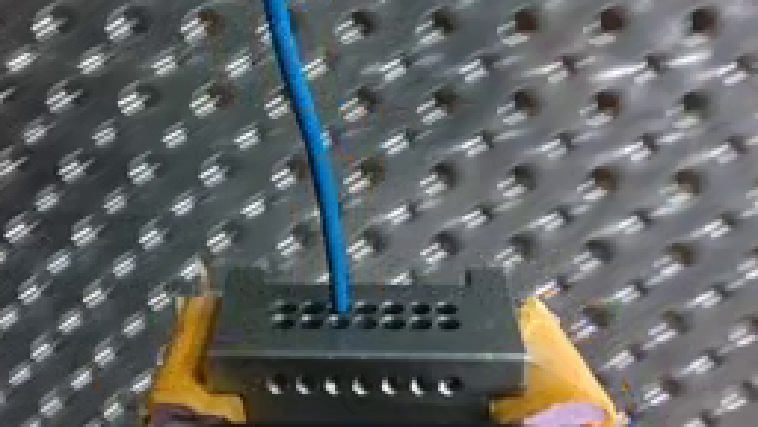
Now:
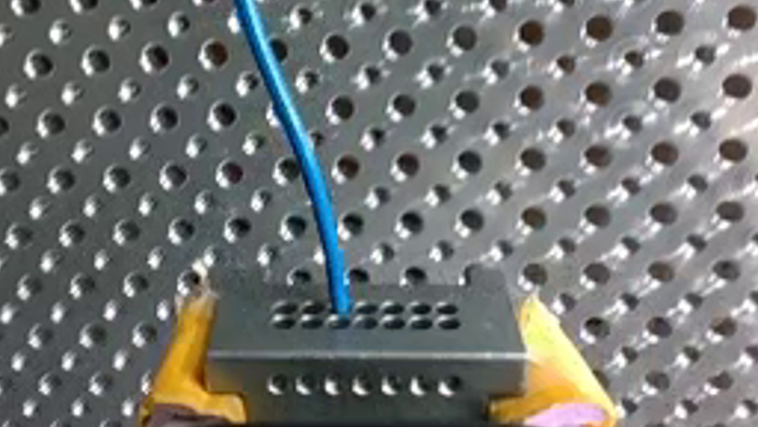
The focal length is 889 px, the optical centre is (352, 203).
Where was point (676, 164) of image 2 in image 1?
out of view
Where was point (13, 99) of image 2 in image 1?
out of view
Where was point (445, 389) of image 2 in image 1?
moved
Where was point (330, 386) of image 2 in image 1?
moved
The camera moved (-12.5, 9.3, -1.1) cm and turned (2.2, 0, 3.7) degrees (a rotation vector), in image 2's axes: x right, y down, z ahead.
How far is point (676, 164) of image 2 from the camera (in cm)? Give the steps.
In image 1: out of view, so can't triangulate
Depth ≈ 28.0 cm
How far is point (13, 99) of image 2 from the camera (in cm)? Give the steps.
In image 1: out of view, so can't triangulate
Depth ≈ 30.4 cm
